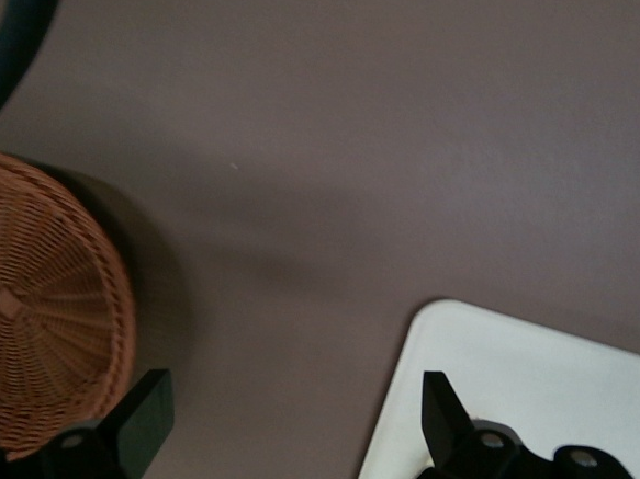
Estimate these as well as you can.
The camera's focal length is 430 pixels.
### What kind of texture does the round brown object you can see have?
It has a woven, wicker-like texture.

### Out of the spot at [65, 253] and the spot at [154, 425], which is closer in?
spot at [154, 425]

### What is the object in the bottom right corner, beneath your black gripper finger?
A white, flat object with a rounded corner

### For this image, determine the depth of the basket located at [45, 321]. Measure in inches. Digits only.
16.3

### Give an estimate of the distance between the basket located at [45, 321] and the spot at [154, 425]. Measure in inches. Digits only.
13.8

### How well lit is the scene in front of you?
The scene is rather dim, with soft shadows on the surface.

